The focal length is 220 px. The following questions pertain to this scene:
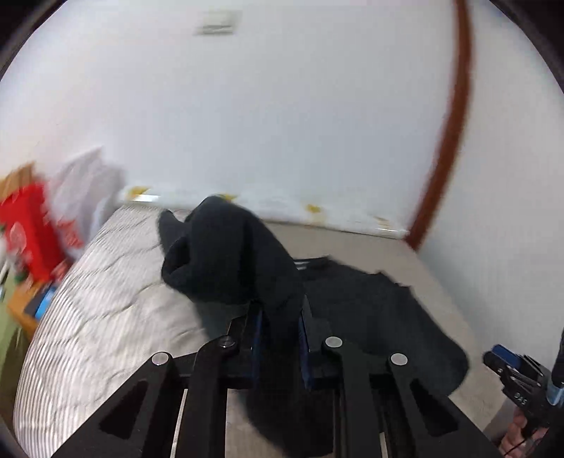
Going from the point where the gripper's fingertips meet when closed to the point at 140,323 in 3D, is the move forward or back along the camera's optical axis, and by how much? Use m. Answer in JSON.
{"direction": "forward", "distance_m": 0.110}

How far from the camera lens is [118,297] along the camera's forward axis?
259 millimetres

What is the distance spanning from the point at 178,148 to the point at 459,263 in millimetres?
912

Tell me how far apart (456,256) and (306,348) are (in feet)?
2.47

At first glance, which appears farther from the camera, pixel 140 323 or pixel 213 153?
pixel 213 153

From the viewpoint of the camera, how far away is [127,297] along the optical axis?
266 mm

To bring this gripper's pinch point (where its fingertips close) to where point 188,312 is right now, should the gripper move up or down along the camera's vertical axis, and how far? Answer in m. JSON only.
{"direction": "down", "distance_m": 0.065}

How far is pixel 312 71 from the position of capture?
416 millimetres

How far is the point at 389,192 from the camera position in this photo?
64.9cm

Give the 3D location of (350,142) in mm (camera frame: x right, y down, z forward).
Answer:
(206, -286, 540)

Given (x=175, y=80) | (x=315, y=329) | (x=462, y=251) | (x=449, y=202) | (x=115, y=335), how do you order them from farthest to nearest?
(x=449, y=202)
(x=462, y=251)
(x=175, y=80)
(x=115, y=335)
(x=315, y=329)

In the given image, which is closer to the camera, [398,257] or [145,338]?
[145,338]

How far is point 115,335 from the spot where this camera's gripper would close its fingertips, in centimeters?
24.8

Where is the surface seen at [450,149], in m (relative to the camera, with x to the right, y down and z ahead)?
(0.617, -0.336, 0.532)

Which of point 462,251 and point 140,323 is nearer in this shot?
point 140,323

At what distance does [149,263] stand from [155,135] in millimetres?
336

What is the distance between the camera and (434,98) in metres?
0.47

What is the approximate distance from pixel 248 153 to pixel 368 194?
1.288ft

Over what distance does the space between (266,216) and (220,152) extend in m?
0.20

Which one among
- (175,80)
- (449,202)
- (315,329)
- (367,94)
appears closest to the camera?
(315,329)

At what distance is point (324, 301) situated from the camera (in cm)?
34.8

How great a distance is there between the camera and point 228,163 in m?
0.52

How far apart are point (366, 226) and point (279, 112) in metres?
0.42

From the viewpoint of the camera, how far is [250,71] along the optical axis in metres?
0.40

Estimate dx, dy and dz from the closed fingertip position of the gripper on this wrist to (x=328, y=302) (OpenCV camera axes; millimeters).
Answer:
(85, 65, 219)

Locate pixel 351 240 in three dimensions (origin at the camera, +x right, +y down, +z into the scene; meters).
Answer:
(0.208, -0.007, 0.584)

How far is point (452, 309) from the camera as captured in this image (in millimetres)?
416
